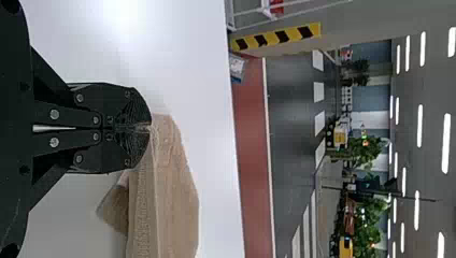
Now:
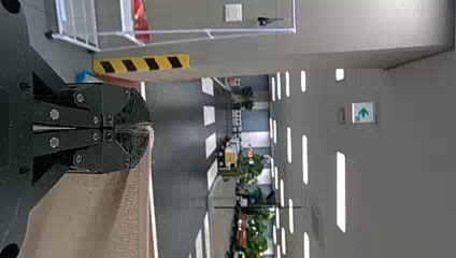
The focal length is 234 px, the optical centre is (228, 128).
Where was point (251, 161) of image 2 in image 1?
[364, 143]
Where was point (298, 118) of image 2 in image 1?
[437, 93]
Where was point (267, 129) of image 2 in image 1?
[386, 108]
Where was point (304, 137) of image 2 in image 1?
[447, 116]
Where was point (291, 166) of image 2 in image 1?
[422, 151]
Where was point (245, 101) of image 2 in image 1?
[358, 76]
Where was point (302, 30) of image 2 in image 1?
out of view
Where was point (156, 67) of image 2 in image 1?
[286, 39]
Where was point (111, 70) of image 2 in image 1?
[244, 46]
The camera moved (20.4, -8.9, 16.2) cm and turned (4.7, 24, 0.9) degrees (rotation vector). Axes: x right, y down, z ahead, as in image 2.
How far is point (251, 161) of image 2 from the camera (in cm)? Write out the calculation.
Match in image 1: (364, 143)
Lens distortion: small
Without the rotation = (364, 143) rotated by (-4.7, -24, -0.9) degrees = (254, 158)
Disparity in x = 254 - 251 = 3 px, too small to triangulate
Depth ≈ 920.3 cm
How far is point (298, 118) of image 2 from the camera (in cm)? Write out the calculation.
Match in image 1: (437, 93)
Lens distortion: small
Without the rotation = (437, 93) rotated by (-4.7, -24, -0.9) degrees = (302, 116)
Disparity in x = 302 - 298 = 4 px, too small to triangulate
Depth ≈ 678.3 cm
